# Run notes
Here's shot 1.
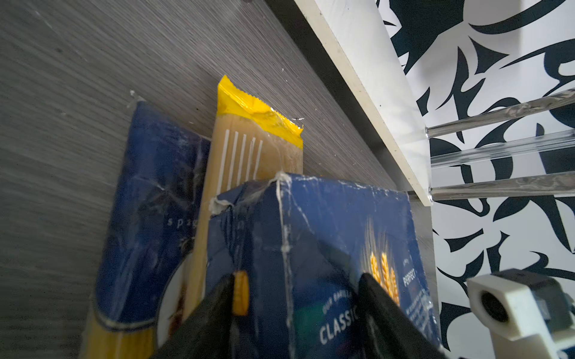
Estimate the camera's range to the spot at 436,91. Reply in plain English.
The depth is 589 mm.

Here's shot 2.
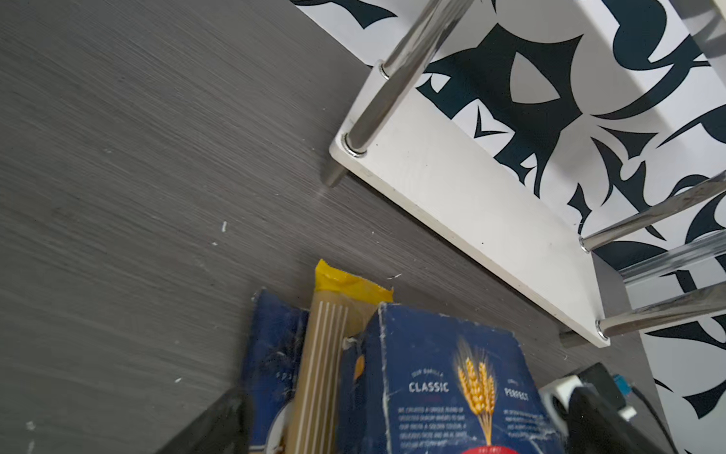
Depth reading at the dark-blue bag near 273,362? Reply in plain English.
About 258 mm.

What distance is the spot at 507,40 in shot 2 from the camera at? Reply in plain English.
Its depth is about 518 mm.

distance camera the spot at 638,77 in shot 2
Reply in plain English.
Approximately 497 mm.

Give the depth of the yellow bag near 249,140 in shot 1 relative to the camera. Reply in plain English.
About 133 mm from the camera.

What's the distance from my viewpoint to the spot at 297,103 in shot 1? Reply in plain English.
About 247 mm from the camera.

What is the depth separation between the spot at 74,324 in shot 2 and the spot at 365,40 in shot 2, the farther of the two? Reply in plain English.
The spot at 365,40 in shot 2 is farther by 326 mm.

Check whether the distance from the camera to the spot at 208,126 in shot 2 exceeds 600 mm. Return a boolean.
false

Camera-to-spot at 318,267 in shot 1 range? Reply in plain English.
77 mm.

